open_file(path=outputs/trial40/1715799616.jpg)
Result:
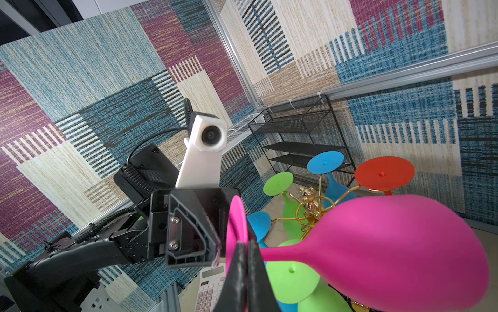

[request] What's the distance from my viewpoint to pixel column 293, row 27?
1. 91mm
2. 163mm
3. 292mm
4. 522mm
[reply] 4.
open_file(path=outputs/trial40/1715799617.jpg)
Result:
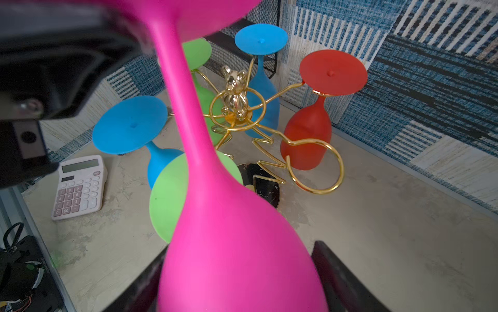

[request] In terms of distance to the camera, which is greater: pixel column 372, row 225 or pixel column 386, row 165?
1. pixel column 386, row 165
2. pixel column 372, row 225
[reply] 1.
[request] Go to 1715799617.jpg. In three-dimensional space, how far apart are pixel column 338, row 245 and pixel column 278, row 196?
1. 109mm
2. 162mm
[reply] 2.
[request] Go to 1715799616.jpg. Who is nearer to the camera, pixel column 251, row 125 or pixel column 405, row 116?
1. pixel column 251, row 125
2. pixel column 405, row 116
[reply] 2.
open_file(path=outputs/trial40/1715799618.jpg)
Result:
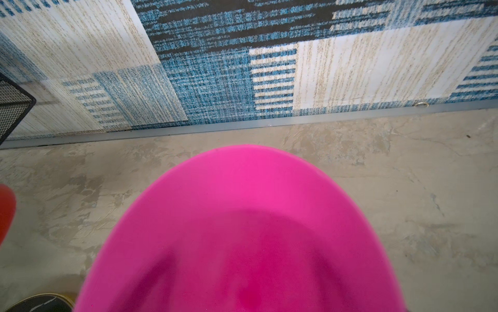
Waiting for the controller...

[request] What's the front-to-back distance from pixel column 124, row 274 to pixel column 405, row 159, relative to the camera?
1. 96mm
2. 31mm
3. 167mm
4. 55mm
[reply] 3.
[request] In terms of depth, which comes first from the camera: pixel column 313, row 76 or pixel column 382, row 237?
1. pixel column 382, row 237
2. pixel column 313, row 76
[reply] 1.
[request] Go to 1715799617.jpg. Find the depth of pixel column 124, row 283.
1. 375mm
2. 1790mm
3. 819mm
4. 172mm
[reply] 1.
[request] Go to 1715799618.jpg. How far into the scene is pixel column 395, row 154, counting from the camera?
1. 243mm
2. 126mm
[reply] 1.
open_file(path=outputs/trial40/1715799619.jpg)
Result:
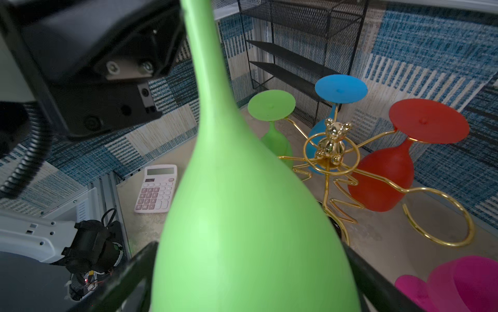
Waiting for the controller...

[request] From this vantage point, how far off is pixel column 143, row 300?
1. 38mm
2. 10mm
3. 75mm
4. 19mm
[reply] 3.
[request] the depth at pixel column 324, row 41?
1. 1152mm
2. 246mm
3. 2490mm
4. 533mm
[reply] 4.
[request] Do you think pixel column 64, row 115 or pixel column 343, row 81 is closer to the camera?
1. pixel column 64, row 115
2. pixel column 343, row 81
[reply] 1.
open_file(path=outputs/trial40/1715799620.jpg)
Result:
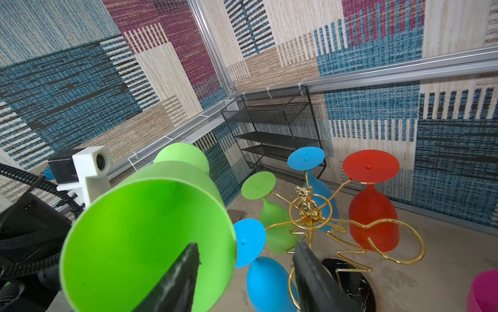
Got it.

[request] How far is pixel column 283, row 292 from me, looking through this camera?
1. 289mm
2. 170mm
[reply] 1.
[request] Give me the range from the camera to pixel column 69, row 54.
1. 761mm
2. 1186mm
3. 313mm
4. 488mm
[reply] 4.
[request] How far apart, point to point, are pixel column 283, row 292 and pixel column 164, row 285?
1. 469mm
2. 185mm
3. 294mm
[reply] 3.
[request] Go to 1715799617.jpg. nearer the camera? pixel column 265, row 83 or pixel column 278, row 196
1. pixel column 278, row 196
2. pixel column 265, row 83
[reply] 2.
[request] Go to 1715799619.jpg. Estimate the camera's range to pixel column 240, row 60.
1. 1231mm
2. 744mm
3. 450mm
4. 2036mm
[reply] 2.
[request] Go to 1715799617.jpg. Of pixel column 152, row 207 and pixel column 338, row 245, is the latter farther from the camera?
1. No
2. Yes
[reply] 2.
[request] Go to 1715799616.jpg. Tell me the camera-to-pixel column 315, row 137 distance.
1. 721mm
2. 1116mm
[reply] 1.
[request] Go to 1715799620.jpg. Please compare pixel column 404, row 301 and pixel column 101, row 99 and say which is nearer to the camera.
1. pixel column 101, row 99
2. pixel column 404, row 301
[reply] 2.
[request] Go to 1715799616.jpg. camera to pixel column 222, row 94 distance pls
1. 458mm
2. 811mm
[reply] 2.
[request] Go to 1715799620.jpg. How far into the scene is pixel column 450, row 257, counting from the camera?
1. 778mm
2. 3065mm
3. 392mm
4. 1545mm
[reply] 3.
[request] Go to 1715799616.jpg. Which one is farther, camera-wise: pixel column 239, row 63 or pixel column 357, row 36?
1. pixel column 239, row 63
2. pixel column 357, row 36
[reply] 1.
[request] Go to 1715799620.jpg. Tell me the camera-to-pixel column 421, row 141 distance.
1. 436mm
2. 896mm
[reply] 1.
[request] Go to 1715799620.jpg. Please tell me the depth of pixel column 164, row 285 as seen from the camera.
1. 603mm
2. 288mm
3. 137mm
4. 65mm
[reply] 4.
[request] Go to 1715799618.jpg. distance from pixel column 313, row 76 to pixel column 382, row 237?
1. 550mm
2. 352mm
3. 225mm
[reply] 3.
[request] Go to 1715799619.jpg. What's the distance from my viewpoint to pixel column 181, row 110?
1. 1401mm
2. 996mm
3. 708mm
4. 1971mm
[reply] 3.
